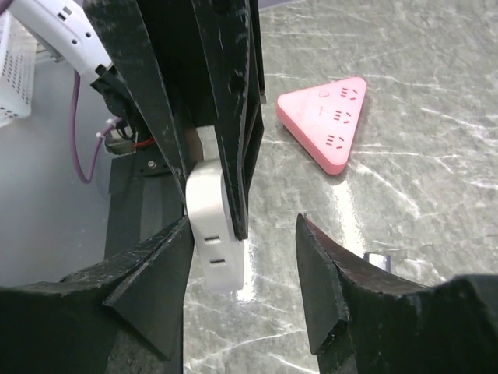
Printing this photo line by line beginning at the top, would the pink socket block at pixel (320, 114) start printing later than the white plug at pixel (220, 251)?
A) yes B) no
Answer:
B
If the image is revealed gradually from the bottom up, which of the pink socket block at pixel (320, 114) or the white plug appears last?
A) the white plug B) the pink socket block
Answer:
B
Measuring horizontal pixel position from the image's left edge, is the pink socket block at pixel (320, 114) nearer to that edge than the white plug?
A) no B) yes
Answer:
A
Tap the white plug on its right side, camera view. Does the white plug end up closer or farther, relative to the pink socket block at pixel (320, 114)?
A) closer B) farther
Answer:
B
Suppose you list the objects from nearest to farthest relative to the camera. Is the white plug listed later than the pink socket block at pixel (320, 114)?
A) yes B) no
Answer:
B
